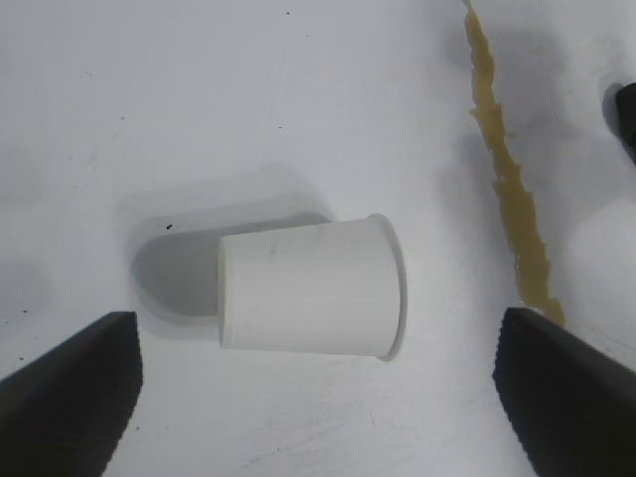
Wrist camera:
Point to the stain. (512, 198)
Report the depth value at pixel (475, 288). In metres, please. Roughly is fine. 0.32m
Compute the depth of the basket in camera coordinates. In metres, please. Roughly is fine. I'd need a view that shows the basket, and this one doesn't.
